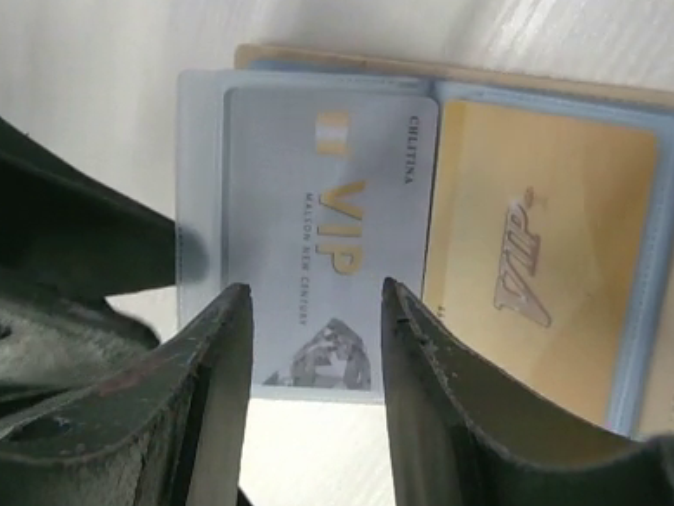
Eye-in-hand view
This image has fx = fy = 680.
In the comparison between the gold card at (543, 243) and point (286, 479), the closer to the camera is the gold card at (543, 243).
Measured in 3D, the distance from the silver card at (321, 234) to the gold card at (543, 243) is 5.9 centimeters.
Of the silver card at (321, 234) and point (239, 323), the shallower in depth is point (239, 323).
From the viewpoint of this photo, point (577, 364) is 16.6 centimeters away.
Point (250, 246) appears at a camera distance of 18.6 centimeters.
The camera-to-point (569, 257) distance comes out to 16.3 centimeters.
